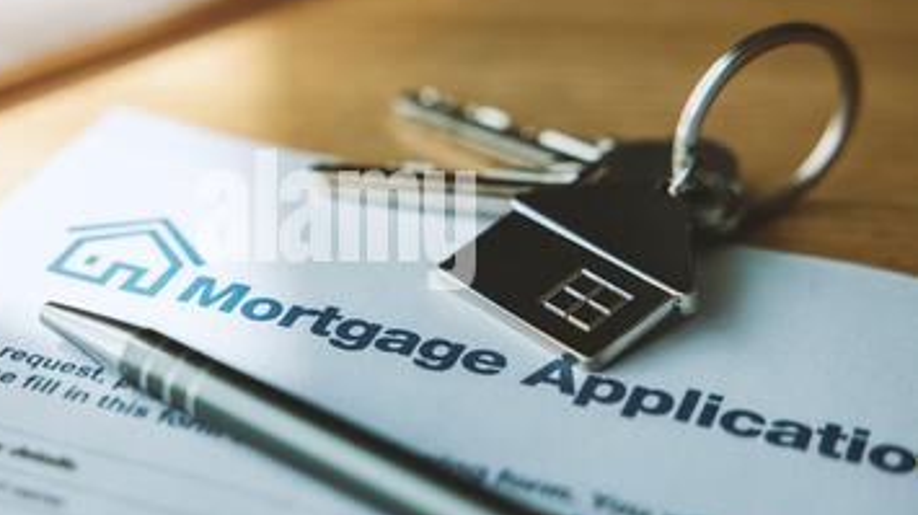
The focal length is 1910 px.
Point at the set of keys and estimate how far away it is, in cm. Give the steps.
Pixel: (608, 205)
Opposite edges: (438, 267), (852, 128)
Span in the image = √((852 - 438)² + (267 - 128)²) = 437 px
Actual span ≈ 7.3 cm
Distance from the camera = focal length · actual span / span in the image = 1910 · 7.3 / 437 = 31.9 cm
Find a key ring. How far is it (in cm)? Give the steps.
Pixel: (730, 71)
Opposite edges: (671, 192), (849, 47)
Span in the image = √((849 - 671)² + (192 - 47)²) = 230 px
Actual span ≈ 3.9 cm
Distance from the camera = focal length · actual span / span in the image = 1910 · 3.9 / 230 = 32.4 cm
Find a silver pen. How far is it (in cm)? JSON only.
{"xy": [378, 469], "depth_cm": 27.5}
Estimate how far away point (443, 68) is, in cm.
39.4
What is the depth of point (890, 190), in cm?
35.1
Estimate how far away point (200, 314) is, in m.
0.314
